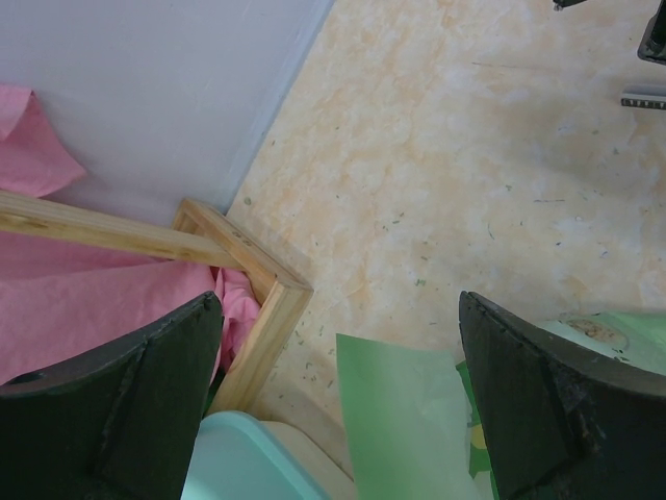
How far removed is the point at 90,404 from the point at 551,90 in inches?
16.49

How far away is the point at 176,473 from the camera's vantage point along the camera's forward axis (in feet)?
0.355

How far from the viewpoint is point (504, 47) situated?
1.309 feet

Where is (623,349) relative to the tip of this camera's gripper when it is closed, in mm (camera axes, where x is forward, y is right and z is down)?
(91, 169, 40)

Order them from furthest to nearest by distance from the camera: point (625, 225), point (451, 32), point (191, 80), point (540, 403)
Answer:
point (191, 80) → point (451, 32) → point (625, 225) → point (540, 403)

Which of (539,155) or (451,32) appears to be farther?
(451,32)

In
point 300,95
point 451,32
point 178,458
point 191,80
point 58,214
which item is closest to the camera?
point 178,458

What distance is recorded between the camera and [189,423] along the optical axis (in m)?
0.118

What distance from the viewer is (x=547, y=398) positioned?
3.33 inches

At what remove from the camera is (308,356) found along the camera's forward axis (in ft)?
1.544

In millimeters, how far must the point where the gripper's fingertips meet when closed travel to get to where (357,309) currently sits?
299

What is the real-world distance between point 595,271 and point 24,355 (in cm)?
49.0

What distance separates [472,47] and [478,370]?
0.393m

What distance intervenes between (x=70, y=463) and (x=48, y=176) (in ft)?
1.442

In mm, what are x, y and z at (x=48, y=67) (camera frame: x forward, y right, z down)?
(401, -289, -183)

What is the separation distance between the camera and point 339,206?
1.574ft

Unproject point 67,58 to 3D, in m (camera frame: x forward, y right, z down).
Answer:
(0.408, -0.275, -0.194)

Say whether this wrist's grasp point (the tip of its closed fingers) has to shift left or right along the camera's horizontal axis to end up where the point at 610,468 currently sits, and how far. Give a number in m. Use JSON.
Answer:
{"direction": "right", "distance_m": 0.044}

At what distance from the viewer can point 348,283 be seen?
457mm

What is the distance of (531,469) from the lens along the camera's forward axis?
0.304 feet

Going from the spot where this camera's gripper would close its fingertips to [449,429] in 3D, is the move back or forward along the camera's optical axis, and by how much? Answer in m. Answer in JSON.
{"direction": "forward", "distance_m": 0.077}

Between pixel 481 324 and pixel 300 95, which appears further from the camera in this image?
pixel 300 95

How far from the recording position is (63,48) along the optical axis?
0.402 meters

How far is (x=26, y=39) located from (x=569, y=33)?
0.506 m

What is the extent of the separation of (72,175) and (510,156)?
1.477 ft

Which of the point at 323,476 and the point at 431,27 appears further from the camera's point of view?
the point at 431,27

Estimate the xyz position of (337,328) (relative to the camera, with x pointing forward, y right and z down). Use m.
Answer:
(0.455, -0.001, 0.087)
